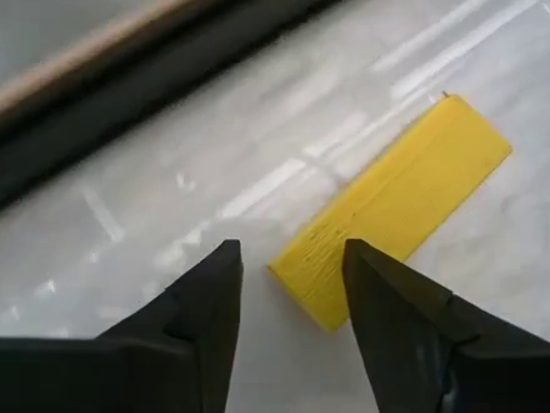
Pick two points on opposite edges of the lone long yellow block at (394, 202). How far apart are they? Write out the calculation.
True span ≈ 7.8 cm
Opposite edges: (296, 301), (481, 115)
Apparent span = √((481 − 296)² + (301 − 115)²) = 262 px
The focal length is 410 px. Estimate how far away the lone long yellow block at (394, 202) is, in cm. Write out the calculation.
Distance = focal length × true span / apparent span = 410 × 7.8 / 262 = 12.2 cm
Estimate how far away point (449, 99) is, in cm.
12.2
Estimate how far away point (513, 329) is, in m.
0.06
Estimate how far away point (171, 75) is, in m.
0.12
